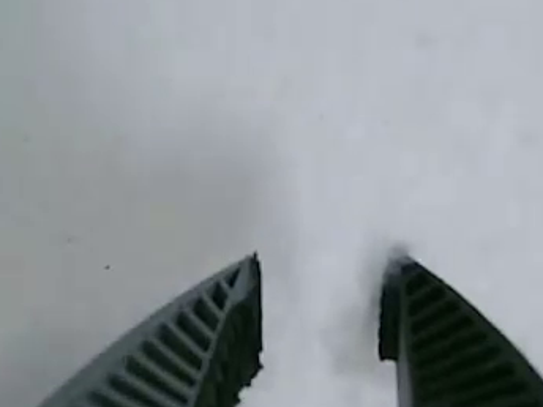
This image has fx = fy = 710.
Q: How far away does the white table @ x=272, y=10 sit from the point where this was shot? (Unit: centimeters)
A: 19.7 centimeters
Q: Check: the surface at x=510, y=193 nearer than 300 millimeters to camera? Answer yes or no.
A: yes
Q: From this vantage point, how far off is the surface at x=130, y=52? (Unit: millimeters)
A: 197 millimeters
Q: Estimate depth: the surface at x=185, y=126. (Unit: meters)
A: 0.191 meters
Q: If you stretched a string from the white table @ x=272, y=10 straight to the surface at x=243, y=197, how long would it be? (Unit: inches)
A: 2.2 inches
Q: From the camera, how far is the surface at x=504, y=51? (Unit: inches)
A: 7.5 inches
